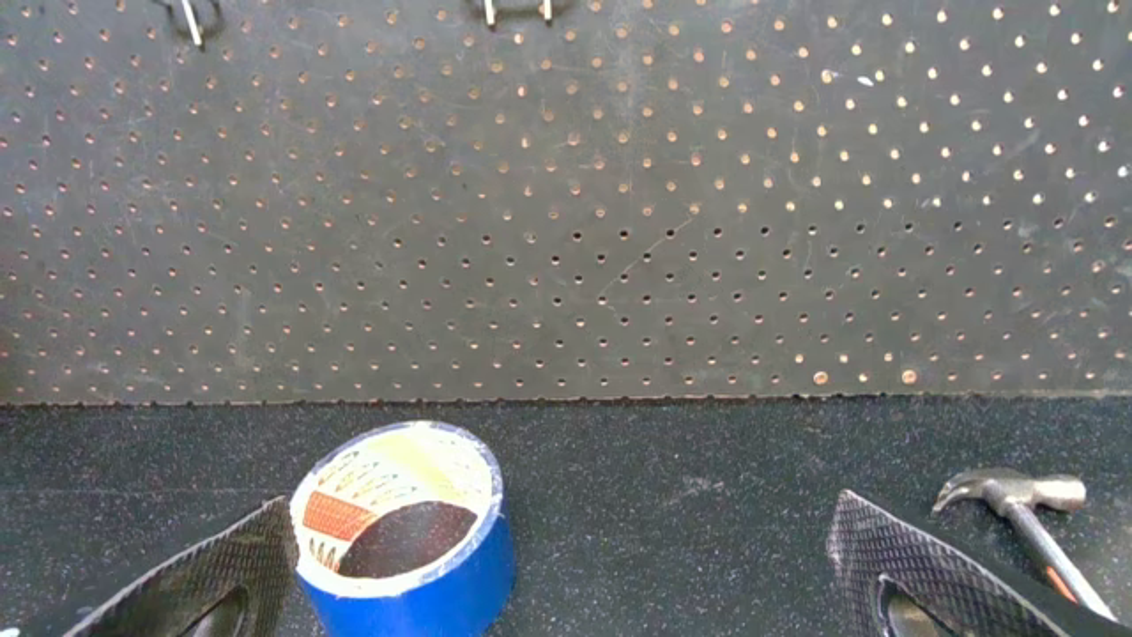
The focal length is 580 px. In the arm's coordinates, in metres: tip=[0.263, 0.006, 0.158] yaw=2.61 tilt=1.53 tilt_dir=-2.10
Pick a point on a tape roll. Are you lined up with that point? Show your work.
Tape roll: at (425, 575)
Going straight down, the gripper lands: below the image
Error right in the image ~ -0.055 m
Error up in the image ~ 0.062 m
Image right, in the arm's axes = (cos(yaw), sin(yaw)) = (cos(2.61), sin(2.61)) = (-0.862, 0.507)
Image up, in the arm's axes = (-sin(yaw), cos(yaw)) = (-0.507, -0.862)
Move = error right * image right + error up * image up = -0.055 * (-0.862, 0.507) + 0.062 * (-0.507, -0.862) = (0.016, -0.081) m
Target = tip + move = (0.263, 0.006) + (0.016, -0.081) = (0.279, -0.075) m
Length of the move = sqrt(0.016**2 + (-0.081)**2) = 0.083 m
Lined up (within 0.02 m)? 0.083 >= 0.02, so no
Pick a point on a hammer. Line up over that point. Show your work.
Hammer: at (1009, 492)
Going straight down, the gripper lands: below the image
Error right in the image ~ 0.197 m
Error up in the image ~ 0.122 m
Image right, in the arm's axes = (cos(yaw), sin(yaw)) = (cos(2.61), sin(2.61)) = (-0.862, 0.507)
Image up, in the arm's axes = (-sin(yaw), cos(yaw)) = (-0.507, -0.862)
Move = error right * image right + error up * image up = 0.197 * (-0.862, 0.507) + 0.122 * (-0.507, -0.862) = (-0.232, -0.005) m
Target = tip + move = (0.263, 0.006) + (-0.232, -0.005) = (0.031, 0.001) m
Length of the move = sqrt((-0.232)**2 + (-0.005)**2) = 0.232 m
Lined up already (within 0.02 m)? 0.232 >= 0.02, so no
